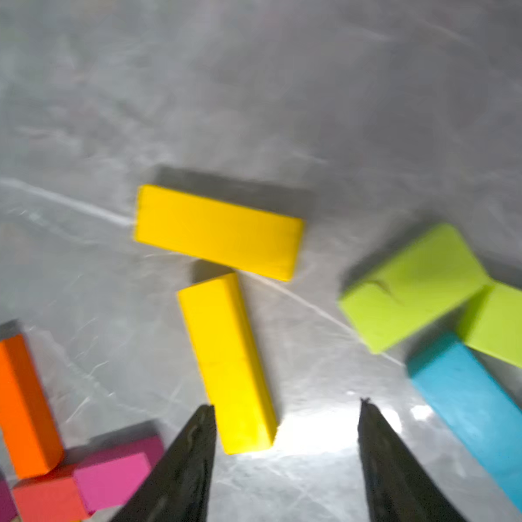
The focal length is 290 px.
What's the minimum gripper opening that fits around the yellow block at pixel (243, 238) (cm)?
About 3.0 centimetres across.
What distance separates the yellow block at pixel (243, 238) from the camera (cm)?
15.1 centimetres.
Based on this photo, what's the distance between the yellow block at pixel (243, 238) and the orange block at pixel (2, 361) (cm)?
roughly 19.0 centimetres
